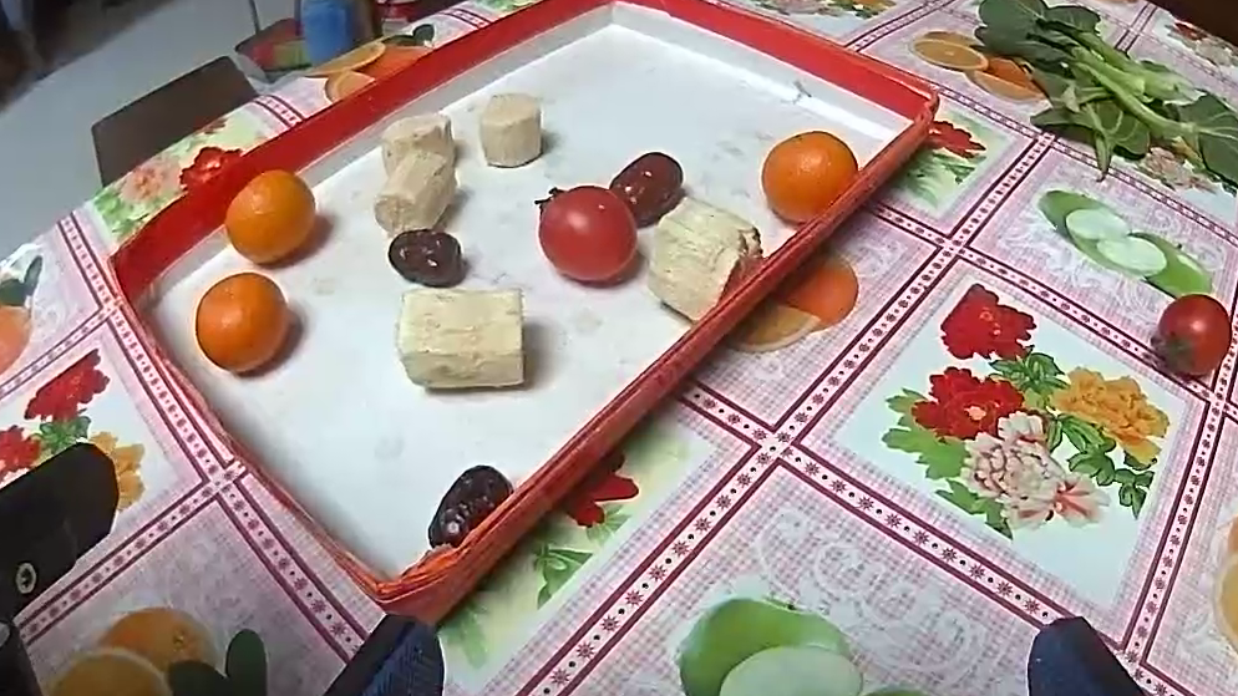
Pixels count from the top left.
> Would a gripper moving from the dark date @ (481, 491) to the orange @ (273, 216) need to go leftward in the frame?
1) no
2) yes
2
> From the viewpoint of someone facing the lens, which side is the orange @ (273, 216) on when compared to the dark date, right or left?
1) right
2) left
1
